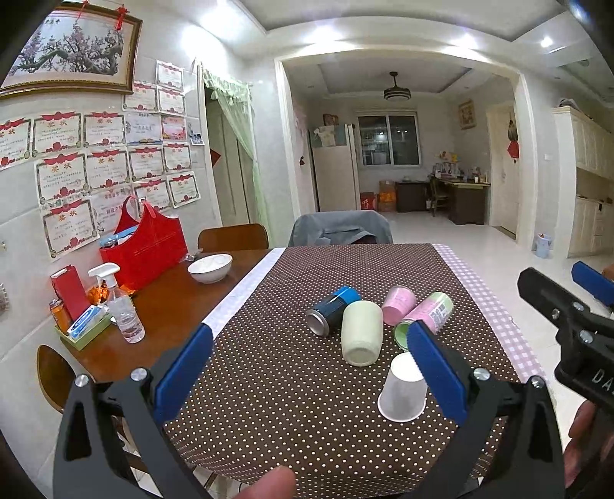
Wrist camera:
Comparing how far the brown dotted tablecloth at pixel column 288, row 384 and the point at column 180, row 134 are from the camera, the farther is the point at column 180, row 134.
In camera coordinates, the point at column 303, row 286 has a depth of 668 millimetres.
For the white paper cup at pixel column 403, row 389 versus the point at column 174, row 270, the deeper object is the point at column 174, row 270.
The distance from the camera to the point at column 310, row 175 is 3520 millimetres.
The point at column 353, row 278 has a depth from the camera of 677 millimetres.
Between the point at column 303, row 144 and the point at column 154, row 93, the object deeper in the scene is the point at column 303, row 144.
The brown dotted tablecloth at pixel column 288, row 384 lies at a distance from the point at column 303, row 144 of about 3315 millimetres.
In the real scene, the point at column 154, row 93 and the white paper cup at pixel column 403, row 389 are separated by 1670 millimetres, point to point.
